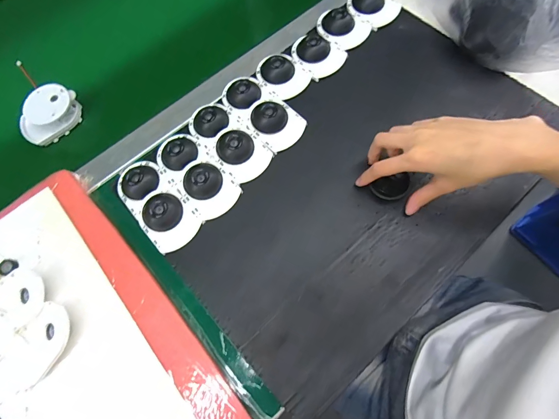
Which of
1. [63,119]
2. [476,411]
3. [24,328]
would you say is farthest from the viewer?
[63,119]

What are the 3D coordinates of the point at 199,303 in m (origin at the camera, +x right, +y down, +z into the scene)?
(-0.091, 0.106, 0.362)

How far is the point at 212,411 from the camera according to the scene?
1.043ft

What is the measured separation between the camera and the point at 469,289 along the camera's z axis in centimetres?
48.9

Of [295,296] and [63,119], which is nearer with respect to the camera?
[295,296]

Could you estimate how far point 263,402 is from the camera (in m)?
0.329

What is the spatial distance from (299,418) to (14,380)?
0.295 meters

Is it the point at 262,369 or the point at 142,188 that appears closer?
the point at 262,369

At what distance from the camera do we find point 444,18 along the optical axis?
441 millimetres

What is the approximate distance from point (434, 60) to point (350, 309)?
357 millimetres

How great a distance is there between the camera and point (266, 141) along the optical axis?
1.354 ft

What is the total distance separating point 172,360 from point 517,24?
1.703 feet

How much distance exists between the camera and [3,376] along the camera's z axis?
0.329 meters

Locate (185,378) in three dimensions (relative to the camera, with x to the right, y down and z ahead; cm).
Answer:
(-9.6, 17.3, 32.8)

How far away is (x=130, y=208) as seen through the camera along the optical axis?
39.8 cm

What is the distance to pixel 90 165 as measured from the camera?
0.429m

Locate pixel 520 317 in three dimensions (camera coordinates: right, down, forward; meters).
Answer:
(0.278, 0.124, 0.370)

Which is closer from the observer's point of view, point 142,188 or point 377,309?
point 377,309

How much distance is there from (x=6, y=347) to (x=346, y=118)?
0.472 meters

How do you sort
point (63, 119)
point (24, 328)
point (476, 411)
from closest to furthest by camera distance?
1. point (476, 411)
2. point (24, 328)
3. point (63, 119)

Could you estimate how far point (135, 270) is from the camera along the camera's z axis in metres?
0.374

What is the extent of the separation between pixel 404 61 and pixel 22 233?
542 millimetres

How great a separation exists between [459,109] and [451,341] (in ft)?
0.979
